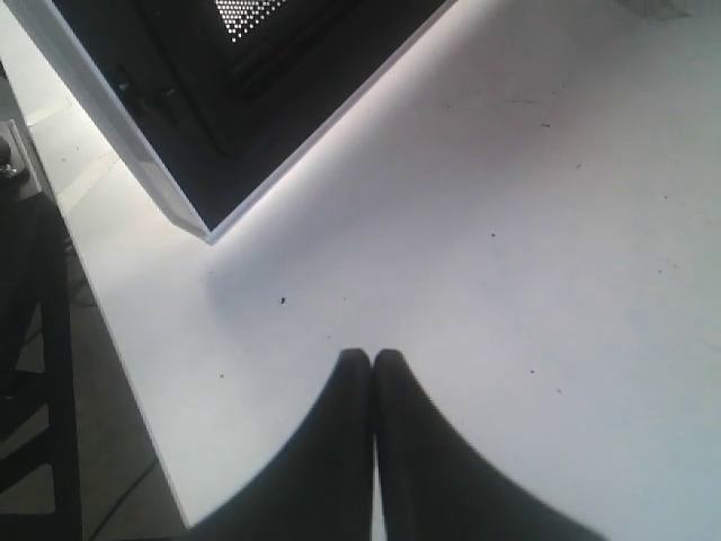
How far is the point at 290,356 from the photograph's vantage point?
24.3 centimetres

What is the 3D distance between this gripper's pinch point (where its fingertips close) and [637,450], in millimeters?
119

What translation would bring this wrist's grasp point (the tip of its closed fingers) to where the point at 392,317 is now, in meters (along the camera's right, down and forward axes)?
(0.013, -0.002, 0.126)

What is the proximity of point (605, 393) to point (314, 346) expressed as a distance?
117mm

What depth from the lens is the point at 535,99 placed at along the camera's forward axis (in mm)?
324

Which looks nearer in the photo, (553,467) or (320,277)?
(553,467)

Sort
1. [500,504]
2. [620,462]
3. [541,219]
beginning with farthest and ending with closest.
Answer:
[541,219], [620,462], [500,504]

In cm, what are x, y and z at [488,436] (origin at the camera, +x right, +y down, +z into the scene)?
(4.7, 6.9, 20.2)

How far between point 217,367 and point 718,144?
262 mm

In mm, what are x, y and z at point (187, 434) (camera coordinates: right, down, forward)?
(-70, 77, 228)

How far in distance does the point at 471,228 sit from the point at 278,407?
12.3 centimetres

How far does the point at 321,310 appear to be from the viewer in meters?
0.257

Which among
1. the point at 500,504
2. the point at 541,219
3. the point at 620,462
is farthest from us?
the point at 541,219

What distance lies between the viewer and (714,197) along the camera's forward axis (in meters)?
0.254

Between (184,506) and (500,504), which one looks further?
(184,506)

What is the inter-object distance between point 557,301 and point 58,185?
294 millimetres

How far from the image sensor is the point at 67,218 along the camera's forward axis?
1.085 feet

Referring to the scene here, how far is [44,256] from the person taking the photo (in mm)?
316

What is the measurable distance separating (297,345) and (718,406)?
6.30 inches

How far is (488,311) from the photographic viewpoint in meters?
0.238

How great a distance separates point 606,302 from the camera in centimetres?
22.8

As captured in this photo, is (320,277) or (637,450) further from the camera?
(320,277)

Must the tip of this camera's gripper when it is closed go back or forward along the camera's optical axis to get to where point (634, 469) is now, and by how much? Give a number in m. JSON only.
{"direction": "forward", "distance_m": 0.064}

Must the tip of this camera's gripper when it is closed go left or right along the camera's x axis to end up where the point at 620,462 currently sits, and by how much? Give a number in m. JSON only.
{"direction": "right", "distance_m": 0.085}

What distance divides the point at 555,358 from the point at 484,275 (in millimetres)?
50

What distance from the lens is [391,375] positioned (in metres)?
0.104

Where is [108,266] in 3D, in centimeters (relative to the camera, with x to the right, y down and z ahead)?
(-13.7, 1.1, 30.6)
